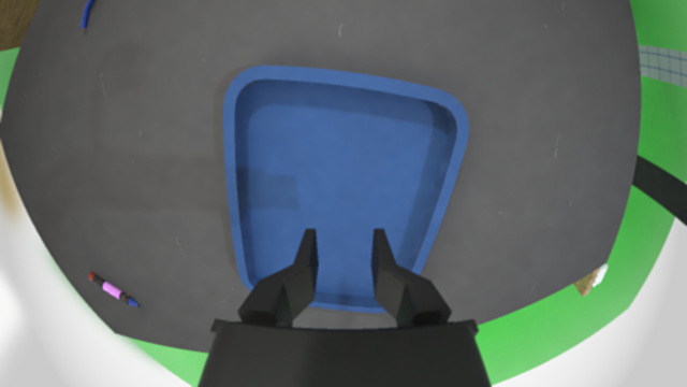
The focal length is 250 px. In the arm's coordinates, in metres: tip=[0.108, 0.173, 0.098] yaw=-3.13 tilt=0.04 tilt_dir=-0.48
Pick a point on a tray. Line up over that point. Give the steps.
Tray: at (337, 173)
Where the gripper would land: (347, 198)
Offset right in the image ≈ -0.007 m
Offset up in the image ≈ 0.017 m
Image right, in the arm's axes = (cos(yaw), sin(yaw)) = (cos(-3.13), sin(-3.13)) = (-1.000, -0.012)
Image up, in the arm's axes = (-sin(yaw), cos(yaw)) = (0.012, -1.000)
Move = offset right × image right + offset up × image up = -0.007 × (-1.000, -0.012) + 0.017 × (0.012, -1.000) = (0.007, -0.017) m
Goal = tip + move = (0.108, 0.173) + (0.007, -0.017) = (0.115, 0.156) m
Length of the move = √(0.007² + (-0.017)²) = 0.018 m
Already lined up (within 0.02 m)? 0.018 < 0.02, so yes
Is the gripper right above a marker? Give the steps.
Marker: at (113, 289)
Where the gripper would land: (347, 198)
Offset right in the image ≈ -0.348 m
Offset up in the image ≈ -0.162 m
Image right, in the arm's axes = (cos(yaw), sin(yaw)) = (cos(-3.13), sin(-3.13)) = (-1.000, -0.012)
Image up, in the arm's axes = (-sin(yaw), cos(yaw)) = (0.012, -1.000)
Move = offset right × image right + offset up × image up = -0.348 × (-1.000, -0.012) + (-0.162) × (0.012, -1.000) = (0.346, 0.166) m
Goal = tip + move = (0.108, 0.173) + (0.346, 0.166) = (0.454, 0.339) m
Length of the move = √(0.346² + 0.166²) = 0.384 m
Lined up (within 0.02 m)? 0.384 ≥ 0.02, so no
